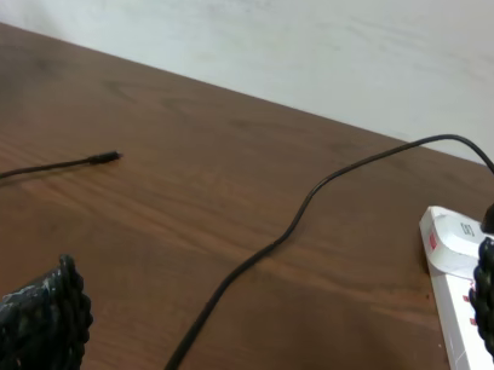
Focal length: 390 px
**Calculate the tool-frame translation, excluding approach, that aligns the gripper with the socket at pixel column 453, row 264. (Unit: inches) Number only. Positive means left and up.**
(-5.9, -5.9)

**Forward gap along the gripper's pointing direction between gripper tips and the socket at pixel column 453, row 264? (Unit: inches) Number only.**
7.3

